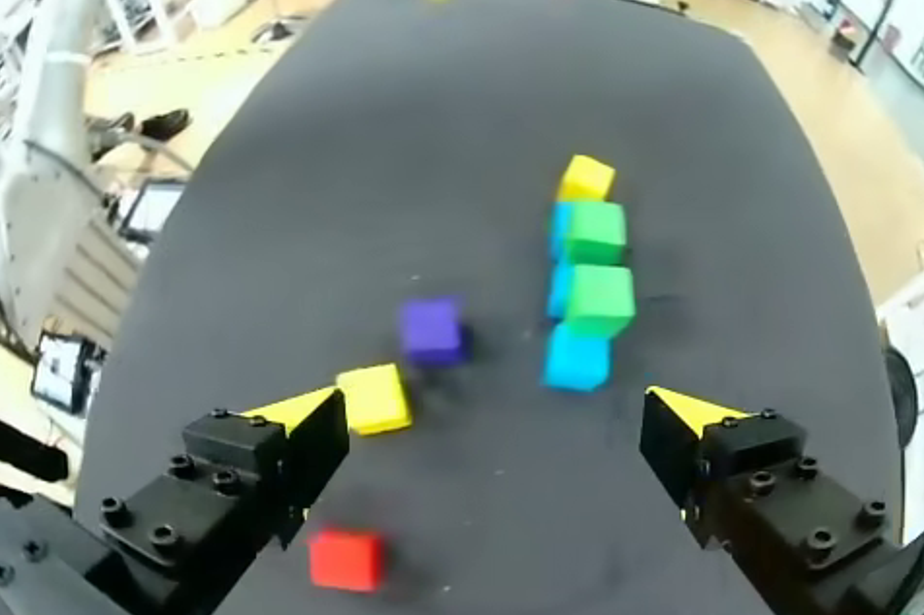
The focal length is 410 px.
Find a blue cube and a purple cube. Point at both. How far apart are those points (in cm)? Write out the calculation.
Blue cube: pixel (577, 365), depth: about 21.6 cm
Purple cube: pixel (429, 326), depth: about 21.9 cm
Gap across the image: about 8.3 cm
Depth gap = 21.9 - 21.6 = 0.3 cm
Total distance = sqrt(gap across the image^2 + depth gap^2) = sqrt(8.3^2 + 0.3^2) = 8.3 cm
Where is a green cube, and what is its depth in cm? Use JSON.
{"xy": [602, 291], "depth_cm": 20.8}
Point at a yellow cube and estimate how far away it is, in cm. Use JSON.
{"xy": [377, 408], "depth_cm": 19.1}
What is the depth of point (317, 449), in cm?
8.0
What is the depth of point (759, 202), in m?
0.342
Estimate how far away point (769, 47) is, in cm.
228.1
